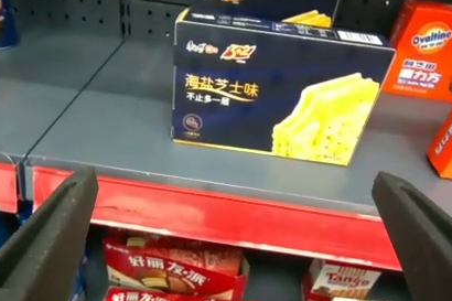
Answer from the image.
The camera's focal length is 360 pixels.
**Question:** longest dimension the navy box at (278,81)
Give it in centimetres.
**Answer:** 17.2 centimetres

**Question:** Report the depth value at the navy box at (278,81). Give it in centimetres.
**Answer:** 30.0 centimetres

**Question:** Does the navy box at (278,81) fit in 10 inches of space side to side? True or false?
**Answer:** true

